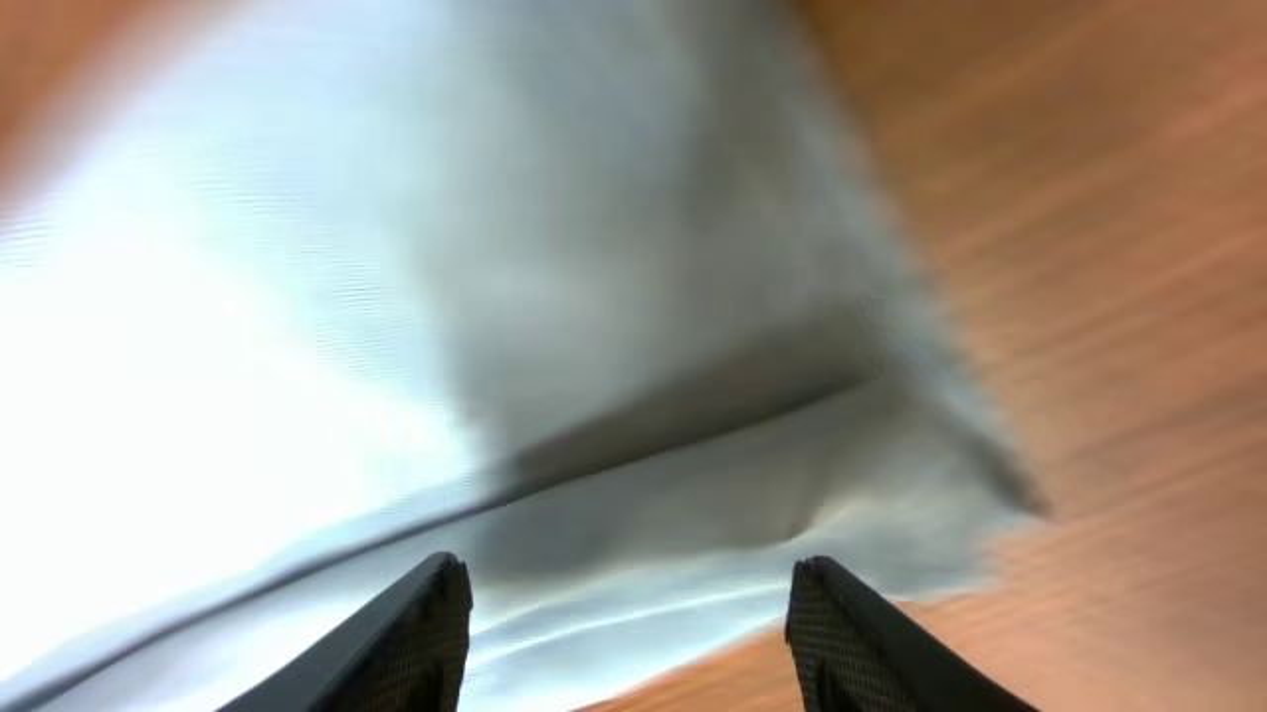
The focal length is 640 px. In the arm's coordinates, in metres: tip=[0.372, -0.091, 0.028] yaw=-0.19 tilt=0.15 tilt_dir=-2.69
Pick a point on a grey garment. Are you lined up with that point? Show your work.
Grey garment: pixel (456, 256)
Where the gripper would land: (647, 463)
Gap right in the picture ≈ -0.032 m
Gap up in the picture ≈ 0.039 m
Picture right, in the arm's axes = (cos(yaw), sin(yaw)) = (cos(-0.19), sin(-0.19)) = (0.982, -0.189)
Picture up, in the arm's axes = (-sin(yaw), cos(yaw)) = (0.189, 0.982)
Move = gap right · picture right + gap up · picture up = -0.032 · (0.982, -0.189) + 0.039 · (0.189, 0.982) = (-0.024, 0.044) m
New position = tip + move = (0.372, -0.091) + (-0.024, 0.044) = (0.348, -0.047) m
Distance to move = √((-0.024)² + 0.044²) = 0.050 m
Lined up (within 0.02 m)? 0.050 ≥ 0.02, so no
